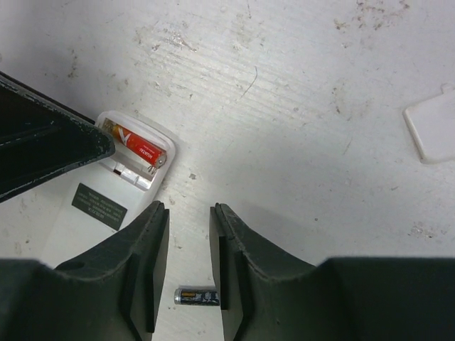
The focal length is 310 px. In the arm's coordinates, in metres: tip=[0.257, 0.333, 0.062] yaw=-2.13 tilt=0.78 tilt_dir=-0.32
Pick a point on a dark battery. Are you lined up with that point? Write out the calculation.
Dark battery: pixel (194, 296)
Going straight down, the gripper lands at: (208, 187)
Gap right in the image ~ -0.008 m
Gap up in the image ~ -0.072 m
Image right, in the arm's axes = (cos(yaw), sin(yaw)) = (cos(-2.13), sin(-2.13)) = (-0.531, -0.848)
Image up, in the arm's axes = (-sin(yaw), cos(yaw)) = (0.848, -0.531)
Move = gap right * image right + gap up * image up = -0.008 * (-0.531, -0.848) + (-0.072) * (0.848, -0.531) = (-0.057, 0.045) m
Goal = tip + move = (0.257, 0.333) + (-0.057, 0.045) = (0.200, 0.378) m
Length of the move = sqrt((-0.057)**2 + 0.045**2) = 0.073 m
Lined up (within 0.02 m)? 0.073 >= 0.02, so no
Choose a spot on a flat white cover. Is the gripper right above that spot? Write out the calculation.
Flat white cover: pixel (453, 128)
Going straight down, the gripper lands at: (208, 187)
Gap right in the image ~ 0.135 m
Gap up in the image ~ 0.039 m
Image right, in the arm's axes = (cos(yaw), sin(yaw)) = (cos(-2.13), sin(-2.13)) = (-0.531, -0.848)
Image up, in the arm's axes = (-sin(yaw), cos(yaw)) = (0.848, -0.531)
Move = gap right * image right + gap up * image up = 0.135 * (-0.531, -0.848) + 0.039 * (0.848, -0.531) = (-0.039, -0.135) m
Goal = tip + move = (0.257, 0.333) + (-0.039, -0.135) = (0.218, 0.198) m
Length of the move = sqrt((-0.039)**2 + (-0.135)**2) = 0.141 m
Lined up (within 0.02 m)? 0.141 >= 0.02, so no
